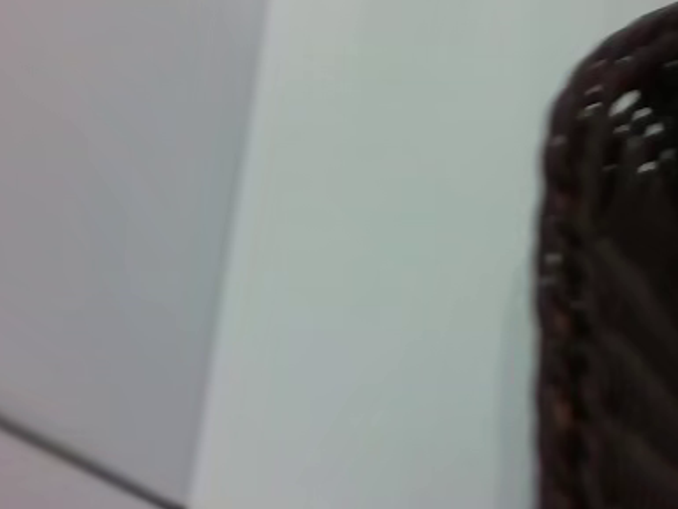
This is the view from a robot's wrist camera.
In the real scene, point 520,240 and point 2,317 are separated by 7.8 in, point to point.
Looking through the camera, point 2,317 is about 14.2 in away.
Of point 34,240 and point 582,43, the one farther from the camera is point 582,43.
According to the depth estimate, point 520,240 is 16.9 in from the camera.
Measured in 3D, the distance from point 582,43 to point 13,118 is 9.4 in.
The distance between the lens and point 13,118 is 14.7 in.
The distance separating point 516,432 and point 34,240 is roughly 7.3 in.
